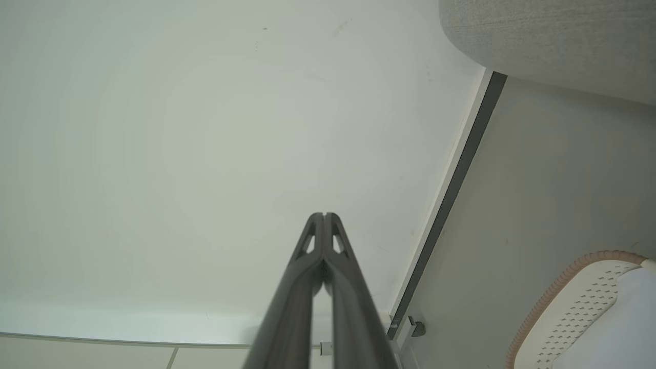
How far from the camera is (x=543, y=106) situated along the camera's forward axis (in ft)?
1.70

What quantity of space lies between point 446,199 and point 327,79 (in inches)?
20.04

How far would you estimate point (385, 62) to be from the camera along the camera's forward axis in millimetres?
584

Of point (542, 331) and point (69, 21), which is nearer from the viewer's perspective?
point (542, 331)

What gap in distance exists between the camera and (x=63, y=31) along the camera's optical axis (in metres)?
0.50

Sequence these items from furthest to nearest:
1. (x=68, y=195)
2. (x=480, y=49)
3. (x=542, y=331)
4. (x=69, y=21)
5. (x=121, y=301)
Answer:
(x=121, y=301) > (x=68, y=195) > (x=69, y=21) > (x=542, y=331) > (x=480, y=49)

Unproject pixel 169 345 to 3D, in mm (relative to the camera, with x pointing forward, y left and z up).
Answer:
(906, 578, -523)

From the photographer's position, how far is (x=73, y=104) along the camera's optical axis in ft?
1.89

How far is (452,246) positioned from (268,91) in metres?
0.71

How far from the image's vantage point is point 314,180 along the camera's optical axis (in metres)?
0.74

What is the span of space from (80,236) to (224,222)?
0.46m

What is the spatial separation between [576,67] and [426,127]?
1.592 ft

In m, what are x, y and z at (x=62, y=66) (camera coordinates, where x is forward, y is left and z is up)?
(0.530, 0.593, 0.309)

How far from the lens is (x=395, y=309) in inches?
42.56

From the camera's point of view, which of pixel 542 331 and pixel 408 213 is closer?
pixel 542 331

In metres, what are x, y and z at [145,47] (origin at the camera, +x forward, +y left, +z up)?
(0.534, 0.396, 0.342)

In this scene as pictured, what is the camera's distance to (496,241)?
632 mm

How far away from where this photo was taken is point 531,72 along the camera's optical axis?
0.888ft

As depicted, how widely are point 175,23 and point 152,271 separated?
787 millimetres

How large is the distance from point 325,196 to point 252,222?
25.1 centimetres

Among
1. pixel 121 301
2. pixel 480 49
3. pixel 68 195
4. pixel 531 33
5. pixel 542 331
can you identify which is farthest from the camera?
pixel 121 301

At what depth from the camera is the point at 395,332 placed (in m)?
1.09

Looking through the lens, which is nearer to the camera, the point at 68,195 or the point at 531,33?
the point at 531,33
